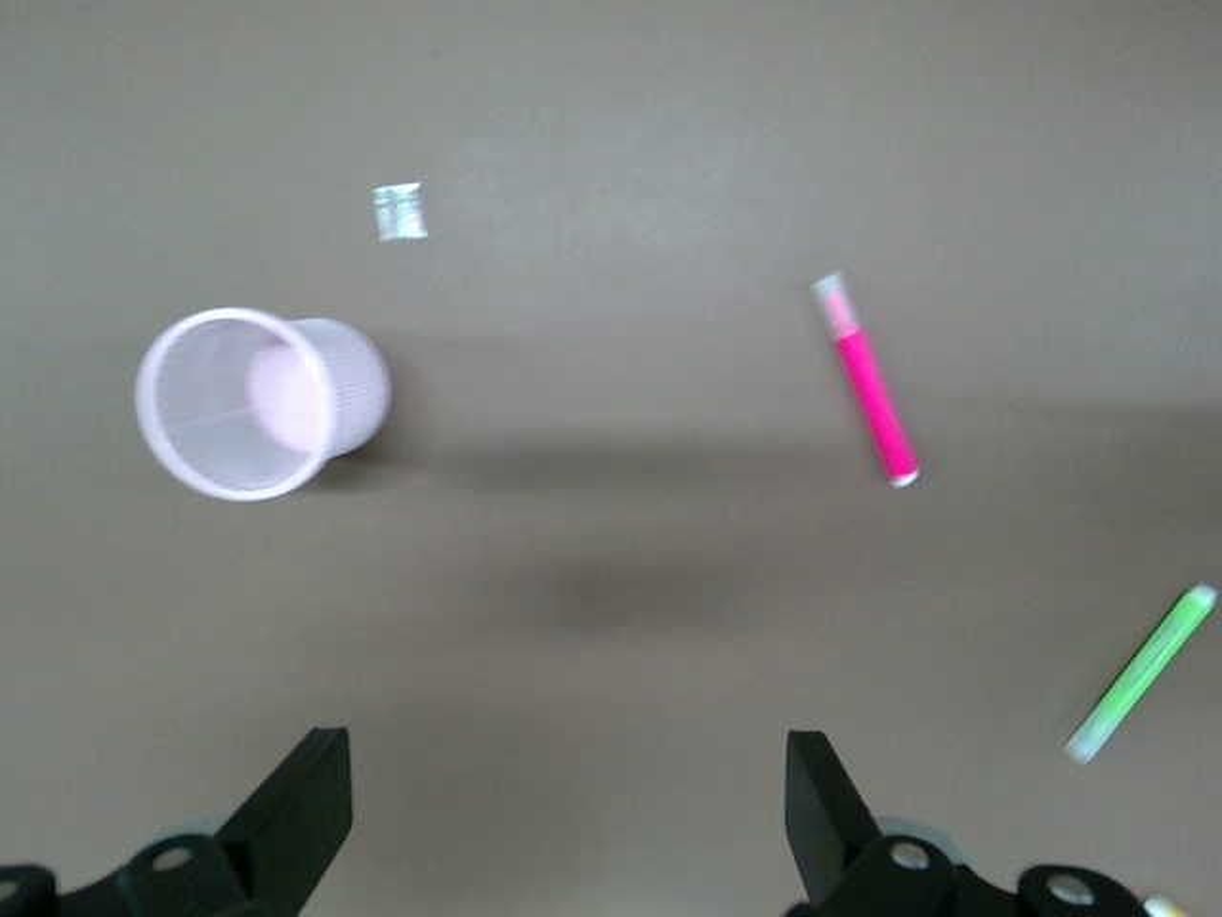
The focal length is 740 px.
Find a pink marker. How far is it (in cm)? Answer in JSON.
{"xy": [850, 339], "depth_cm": 42.4}
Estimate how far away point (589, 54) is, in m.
0.394
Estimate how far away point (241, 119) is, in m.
0.402
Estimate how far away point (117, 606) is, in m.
0.468
